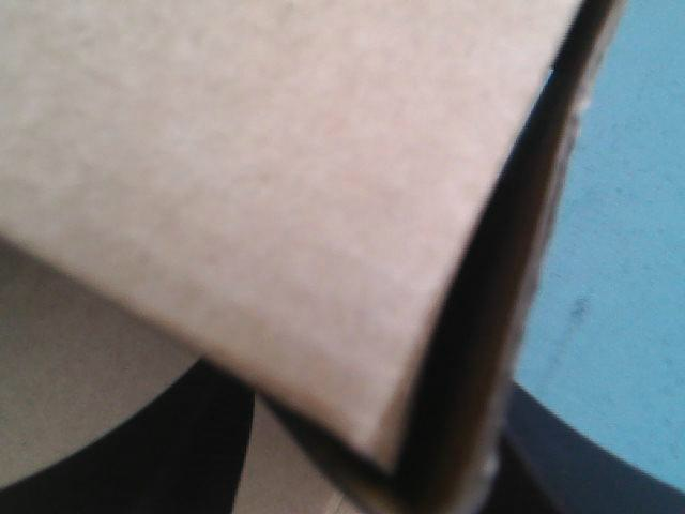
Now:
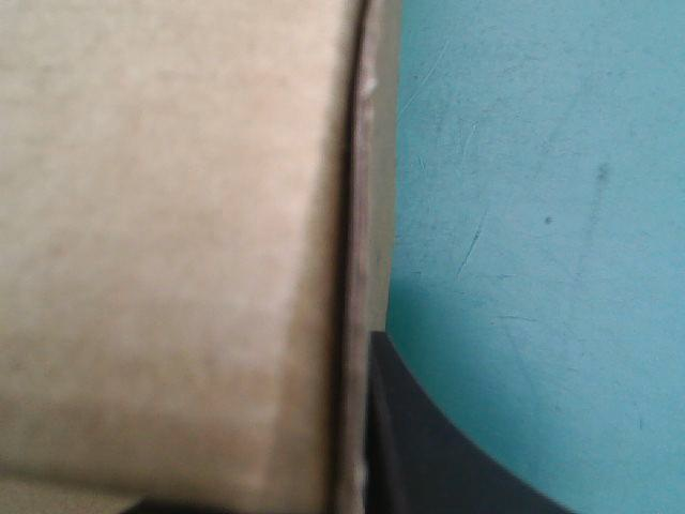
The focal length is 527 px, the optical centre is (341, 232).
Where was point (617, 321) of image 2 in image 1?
hidden
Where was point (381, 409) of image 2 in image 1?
on the gripper
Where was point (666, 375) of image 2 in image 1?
out of view
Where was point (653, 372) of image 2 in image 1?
out of view
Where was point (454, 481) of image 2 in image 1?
on the gripper
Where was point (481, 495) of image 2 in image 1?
on the gripper
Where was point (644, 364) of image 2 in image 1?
out of view
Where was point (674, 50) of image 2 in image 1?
out of view
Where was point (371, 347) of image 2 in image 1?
on the gripper
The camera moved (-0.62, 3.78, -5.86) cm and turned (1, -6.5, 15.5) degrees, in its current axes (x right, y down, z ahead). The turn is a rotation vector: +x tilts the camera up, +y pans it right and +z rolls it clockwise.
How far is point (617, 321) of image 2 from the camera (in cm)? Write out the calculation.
In image 1: hidden, so can't triangulate
Depth by eye ≈ 25.8 cm
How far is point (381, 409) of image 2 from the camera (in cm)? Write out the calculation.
In image 1: it moves with the camera, so can't triangulate
Depth by eye ≈ 8.6 cm
